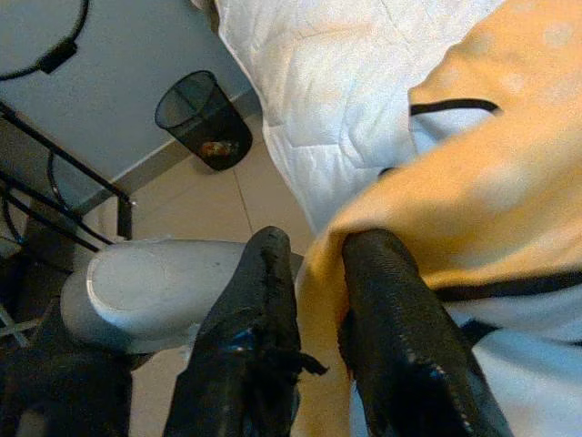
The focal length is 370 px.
From where the picture was taken, the surface at (243, 35) is about 22.0 inches away.
Along the camera's viewing axis, the surface at (366, 178) is 10.6 inches out.
The picture puts the surface at (225, 19) at a depth of 23.9 inches.
Looking through the camera, the surface at (565, 222) is about 3.6 inches away.
The camera is separated from the surface at (244, 314) by 2.6 inches.
